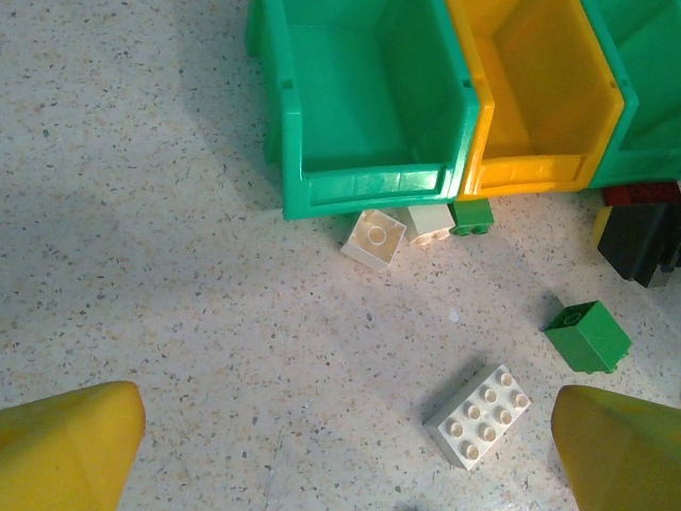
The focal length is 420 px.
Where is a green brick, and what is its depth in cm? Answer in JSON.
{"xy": [587, 335], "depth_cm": 28.2}
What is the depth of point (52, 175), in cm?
24.8
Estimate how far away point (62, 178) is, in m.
0.249
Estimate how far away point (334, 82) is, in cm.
32.0
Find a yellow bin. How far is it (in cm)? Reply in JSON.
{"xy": [537, 96], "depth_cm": 34.2}
